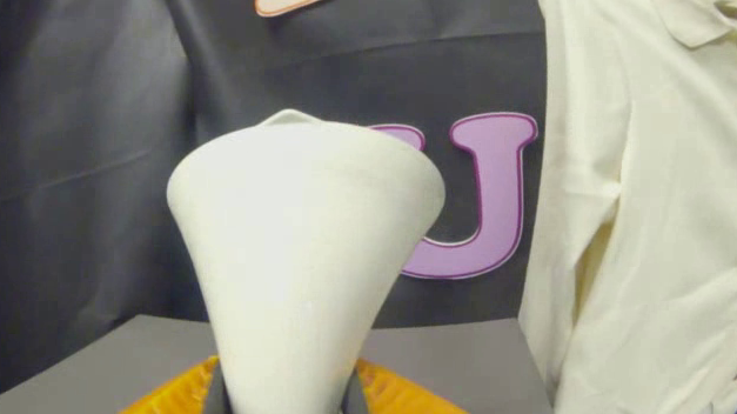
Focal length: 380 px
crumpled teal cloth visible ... NO
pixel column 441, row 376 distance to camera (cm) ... 30.9
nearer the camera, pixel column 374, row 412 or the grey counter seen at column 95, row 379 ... pixel column 374, row 412
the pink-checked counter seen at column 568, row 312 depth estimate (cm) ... Not in the image
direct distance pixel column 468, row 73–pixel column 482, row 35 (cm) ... 7.1
